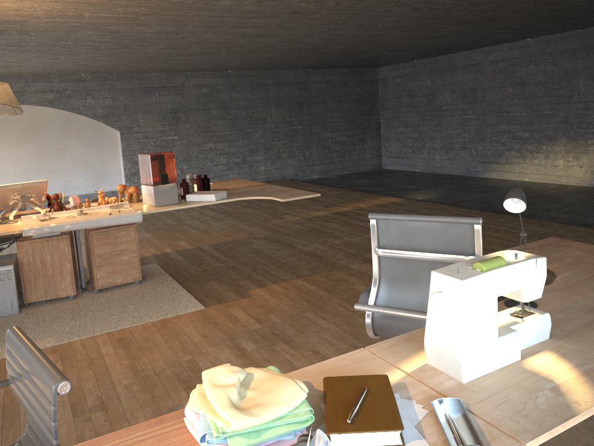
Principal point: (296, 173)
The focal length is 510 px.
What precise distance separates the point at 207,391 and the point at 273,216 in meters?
6.36

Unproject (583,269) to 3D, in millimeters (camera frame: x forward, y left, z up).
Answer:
(2043, -1144, -385)

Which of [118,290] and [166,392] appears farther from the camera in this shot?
[118,290]

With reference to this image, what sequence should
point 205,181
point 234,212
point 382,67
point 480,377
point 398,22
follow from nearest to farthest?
point 480,377 → point 205,181 → point 398,22 → point 234,212 → point 382,67

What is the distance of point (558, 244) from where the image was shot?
241cm

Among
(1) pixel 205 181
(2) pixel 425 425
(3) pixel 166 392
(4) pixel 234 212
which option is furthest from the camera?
(4) pixel 234 212

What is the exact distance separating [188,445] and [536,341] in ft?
3.21

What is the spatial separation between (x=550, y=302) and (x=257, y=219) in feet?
18.9

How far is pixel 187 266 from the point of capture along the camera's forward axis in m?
5.16

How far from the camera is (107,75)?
32.8 ft

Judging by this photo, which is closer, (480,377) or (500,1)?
(480,377)

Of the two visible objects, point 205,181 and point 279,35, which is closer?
point 205,181

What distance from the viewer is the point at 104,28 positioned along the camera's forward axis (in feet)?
18.3

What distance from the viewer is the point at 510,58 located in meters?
9.63

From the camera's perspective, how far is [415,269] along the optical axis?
2017 mm

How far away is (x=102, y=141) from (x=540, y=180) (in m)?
8.47

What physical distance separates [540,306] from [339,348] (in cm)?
165

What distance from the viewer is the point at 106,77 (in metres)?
10.0

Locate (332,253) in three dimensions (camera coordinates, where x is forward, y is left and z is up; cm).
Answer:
(528, -37, -83)

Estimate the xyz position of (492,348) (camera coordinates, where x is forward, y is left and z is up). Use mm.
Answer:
(1308, -499, -448)

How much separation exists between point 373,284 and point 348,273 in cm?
251

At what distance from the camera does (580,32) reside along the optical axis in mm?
8416

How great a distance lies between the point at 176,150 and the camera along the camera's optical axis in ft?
35.3
